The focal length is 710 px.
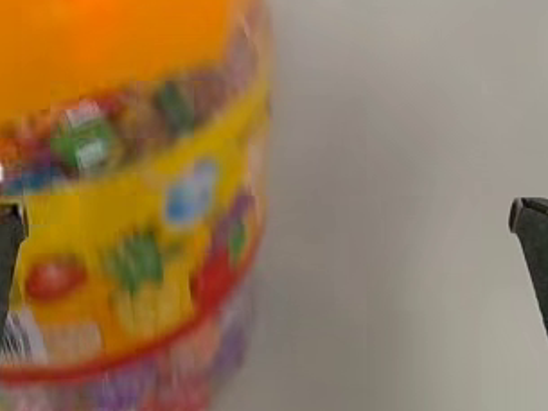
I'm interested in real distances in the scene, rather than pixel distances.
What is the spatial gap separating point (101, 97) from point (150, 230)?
0.04 metres

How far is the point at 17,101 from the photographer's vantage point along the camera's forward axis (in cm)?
12.5

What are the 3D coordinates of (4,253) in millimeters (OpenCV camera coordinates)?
(-37, 7, 97)

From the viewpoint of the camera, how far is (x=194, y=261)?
0.19 metres

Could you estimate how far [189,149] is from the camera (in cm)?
16.1

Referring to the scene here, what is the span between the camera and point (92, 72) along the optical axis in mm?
129

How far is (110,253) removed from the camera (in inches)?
6.47

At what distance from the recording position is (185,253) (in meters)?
0.18

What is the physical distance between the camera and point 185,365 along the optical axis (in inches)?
8.76

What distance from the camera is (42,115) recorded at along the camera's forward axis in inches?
5.24

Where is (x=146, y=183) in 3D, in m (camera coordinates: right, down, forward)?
(-0.029, -0.005, 0.157)

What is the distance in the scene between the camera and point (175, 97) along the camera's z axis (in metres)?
0.15

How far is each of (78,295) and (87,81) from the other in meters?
0.06

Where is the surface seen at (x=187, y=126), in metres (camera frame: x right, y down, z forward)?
(-0.019, -0.018, 0.156)
